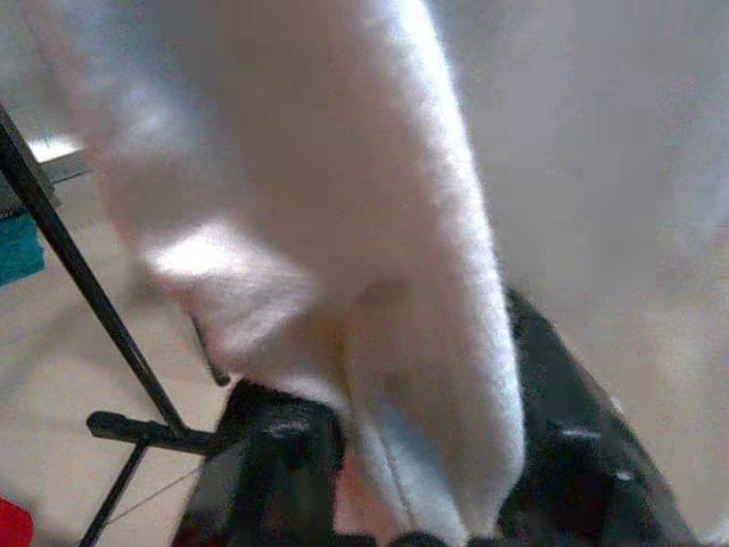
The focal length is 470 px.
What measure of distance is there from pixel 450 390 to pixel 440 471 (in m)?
0.015

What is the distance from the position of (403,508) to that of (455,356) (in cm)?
2.8

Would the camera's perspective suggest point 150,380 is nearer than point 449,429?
No

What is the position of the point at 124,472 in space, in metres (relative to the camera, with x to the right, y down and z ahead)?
(-0.432, 0.347, 0.816)

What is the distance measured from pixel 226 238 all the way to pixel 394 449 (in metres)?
0.040

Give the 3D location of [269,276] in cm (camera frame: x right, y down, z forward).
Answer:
(-1.4, 0.0, 6.5)

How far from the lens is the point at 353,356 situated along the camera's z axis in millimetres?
68

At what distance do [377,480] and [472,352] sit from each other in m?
0.028

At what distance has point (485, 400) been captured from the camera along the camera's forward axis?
0.195ft

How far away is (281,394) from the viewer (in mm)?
63

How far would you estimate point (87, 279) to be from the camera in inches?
23.54

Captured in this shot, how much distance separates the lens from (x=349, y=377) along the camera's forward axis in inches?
2.68

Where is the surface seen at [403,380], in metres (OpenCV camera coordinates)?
(0.005, 0.015, 0.067)

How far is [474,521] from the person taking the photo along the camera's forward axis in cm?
6.7

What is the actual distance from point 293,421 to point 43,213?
2.008 feet

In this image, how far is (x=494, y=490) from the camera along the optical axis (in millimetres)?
62

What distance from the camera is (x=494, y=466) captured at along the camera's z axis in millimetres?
61

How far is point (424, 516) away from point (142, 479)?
0.909 metres

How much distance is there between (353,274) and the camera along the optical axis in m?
0.067

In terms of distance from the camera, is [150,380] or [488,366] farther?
[150,380]
